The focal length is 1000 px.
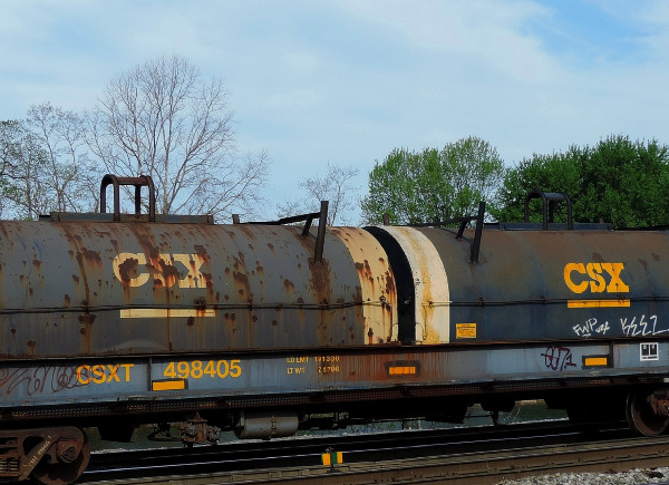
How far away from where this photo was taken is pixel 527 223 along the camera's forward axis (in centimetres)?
1679

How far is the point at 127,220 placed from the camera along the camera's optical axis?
13.7 meters

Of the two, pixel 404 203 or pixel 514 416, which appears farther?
pixel 404 203

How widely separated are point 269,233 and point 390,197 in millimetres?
53165

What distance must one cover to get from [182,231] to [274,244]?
4.30 feet

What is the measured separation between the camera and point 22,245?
40.4 feet

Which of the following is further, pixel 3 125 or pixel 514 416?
pixel 3 125

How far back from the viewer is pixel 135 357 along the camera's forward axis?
494 inches

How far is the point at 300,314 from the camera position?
13636 millimetres

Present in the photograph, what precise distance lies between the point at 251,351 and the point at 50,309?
2710 mm

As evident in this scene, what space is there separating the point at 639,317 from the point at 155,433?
8069 mm

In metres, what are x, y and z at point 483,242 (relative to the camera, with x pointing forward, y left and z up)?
(15.50, -2.30, 0.00)

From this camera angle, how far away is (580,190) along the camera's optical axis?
62324 mm

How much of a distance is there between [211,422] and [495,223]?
18.4 feet

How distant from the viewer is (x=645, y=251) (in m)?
16.8

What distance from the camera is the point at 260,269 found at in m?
13.5

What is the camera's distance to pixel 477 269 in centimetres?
1507

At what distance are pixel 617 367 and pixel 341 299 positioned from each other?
5064mm

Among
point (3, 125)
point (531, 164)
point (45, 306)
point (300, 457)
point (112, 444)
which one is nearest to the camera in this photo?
point (45, 306)

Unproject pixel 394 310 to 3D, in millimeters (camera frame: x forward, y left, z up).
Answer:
(14387, -861, -983)

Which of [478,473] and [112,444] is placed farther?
[112,444]

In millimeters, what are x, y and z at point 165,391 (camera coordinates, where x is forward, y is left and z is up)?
(12689, 2166, -1916)

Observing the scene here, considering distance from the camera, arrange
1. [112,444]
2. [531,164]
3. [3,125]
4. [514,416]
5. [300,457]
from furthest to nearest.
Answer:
[531,164] → [3,125] → [514,416] → [112,444] → [300,457]
